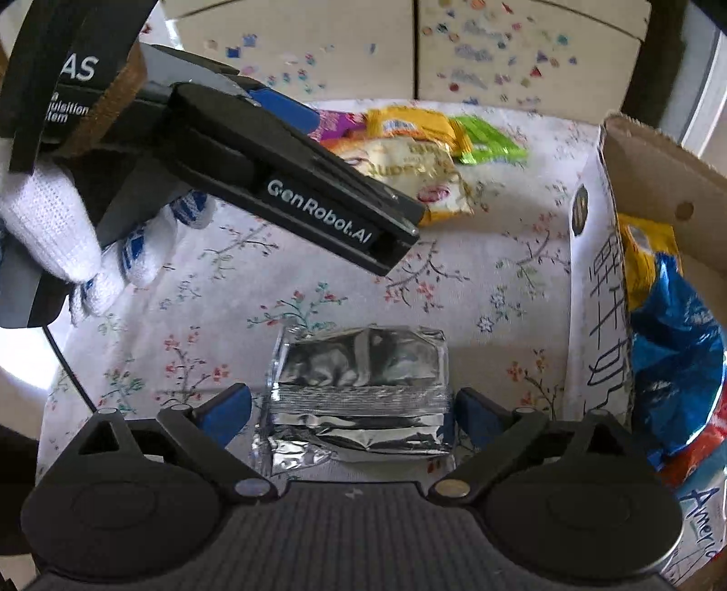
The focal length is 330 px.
Question: Let me know whether the spot at pixel <436, 430> is farther from the camera than 270 millimeters.
Answer: No

Question: farther from camera: the spot at pixel <331, 391> or the spot at pixel <314, 285>?
Answer: The spot at pixel <314, 285>

Question: Compared with the spot at pixel <598, 421>, is the spot at pixel <417, 57> closer to the camera?
Answer: No

